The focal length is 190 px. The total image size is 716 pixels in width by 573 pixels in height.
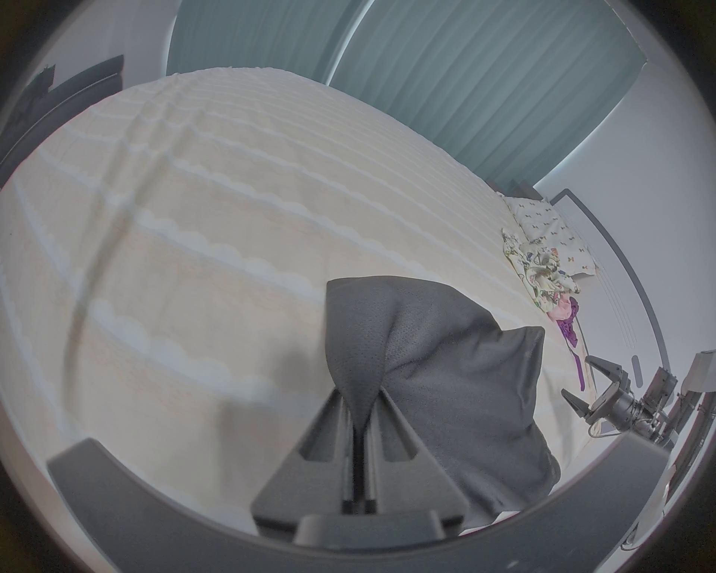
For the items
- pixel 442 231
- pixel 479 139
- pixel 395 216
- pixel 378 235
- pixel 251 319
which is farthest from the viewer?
pixel 479 139

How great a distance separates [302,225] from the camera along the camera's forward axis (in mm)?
168

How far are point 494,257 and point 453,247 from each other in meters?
0.177

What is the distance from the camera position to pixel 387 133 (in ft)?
1.698

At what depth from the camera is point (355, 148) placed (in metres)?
0.321

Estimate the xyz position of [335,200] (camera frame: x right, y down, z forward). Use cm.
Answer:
(-2.5, -9.8, 20.9)

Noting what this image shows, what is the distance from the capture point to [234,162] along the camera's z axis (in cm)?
17.0

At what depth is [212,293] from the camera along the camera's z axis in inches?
4.22

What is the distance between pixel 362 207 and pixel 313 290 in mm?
134

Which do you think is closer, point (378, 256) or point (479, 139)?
point (378, 256)

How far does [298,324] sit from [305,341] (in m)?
0.013

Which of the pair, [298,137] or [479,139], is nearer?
[298,137]

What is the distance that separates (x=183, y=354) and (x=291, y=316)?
0.071 meters

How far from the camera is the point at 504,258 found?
1.358 ft

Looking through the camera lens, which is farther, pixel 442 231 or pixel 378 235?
pixel 442 231

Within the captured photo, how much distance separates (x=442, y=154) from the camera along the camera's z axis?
80.2cm

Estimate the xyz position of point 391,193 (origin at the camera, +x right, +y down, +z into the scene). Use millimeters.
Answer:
(52, -145, 281)

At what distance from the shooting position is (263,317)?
11.6 centimetres

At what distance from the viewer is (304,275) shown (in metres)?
0.146

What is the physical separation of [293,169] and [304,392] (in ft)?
0.767

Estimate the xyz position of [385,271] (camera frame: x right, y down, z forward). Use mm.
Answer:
(28, -15, 187)

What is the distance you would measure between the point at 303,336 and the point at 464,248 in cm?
30.5

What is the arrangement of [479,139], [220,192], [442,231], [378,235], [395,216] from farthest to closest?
[479,139]
[442,231]
[395,216]
[378,235]
[220,192]
